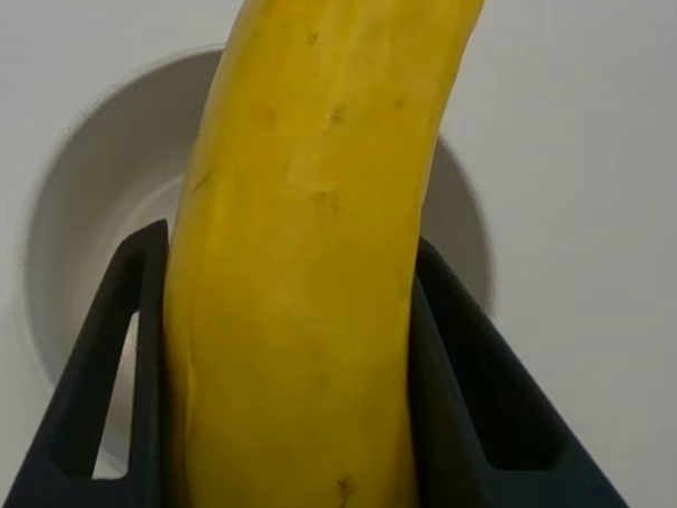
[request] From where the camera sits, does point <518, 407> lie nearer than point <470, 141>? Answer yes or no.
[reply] Yes
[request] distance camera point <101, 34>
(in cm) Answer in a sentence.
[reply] Relative to the camera, point <101, 34> sits at a depth of 23.4cm.
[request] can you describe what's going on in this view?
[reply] a black two-fingered gripper is holding a yellow banana up close to the camera. behind it there's a round, pale bowl on a plain light surface.
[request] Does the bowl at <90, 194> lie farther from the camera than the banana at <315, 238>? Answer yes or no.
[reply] Yes
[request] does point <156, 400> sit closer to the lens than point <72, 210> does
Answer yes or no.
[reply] Yes
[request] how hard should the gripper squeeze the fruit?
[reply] gently, so it doesn't bruise
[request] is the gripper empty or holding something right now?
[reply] it's holding something between its two fingers.
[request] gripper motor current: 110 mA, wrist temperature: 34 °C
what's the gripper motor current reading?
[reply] 110 mA
